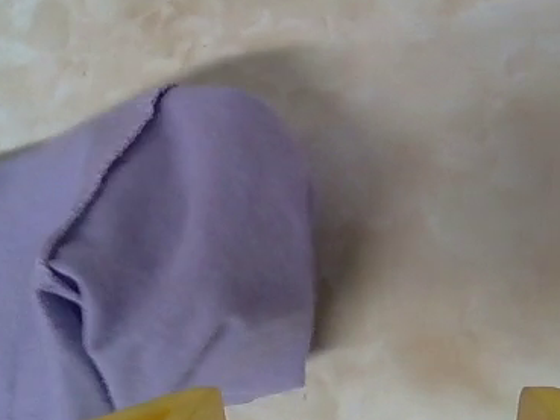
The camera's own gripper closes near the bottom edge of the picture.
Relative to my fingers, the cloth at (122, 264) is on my left.
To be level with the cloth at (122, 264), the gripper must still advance 5 centimeters.
